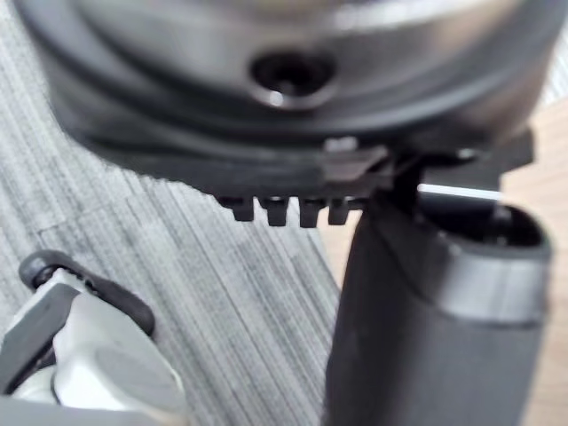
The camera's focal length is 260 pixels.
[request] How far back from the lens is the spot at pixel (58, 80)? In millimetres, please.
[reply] ~44 millimetres.
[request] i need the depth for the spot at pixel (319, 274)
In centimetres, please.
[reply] ~50.7 centimetres.
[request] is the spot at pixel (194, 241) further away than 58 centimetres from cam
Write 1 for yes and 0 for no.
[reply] 0
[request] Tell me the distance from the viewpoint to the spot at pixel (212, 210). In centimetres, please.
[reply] ~45.2 centimetres.
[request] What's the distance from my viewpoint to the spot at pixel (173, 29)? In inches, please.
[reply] ~1.5 inches.
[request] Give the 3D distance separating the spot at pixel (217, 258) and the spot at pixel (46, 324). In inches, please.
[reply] ~9.5 inches.
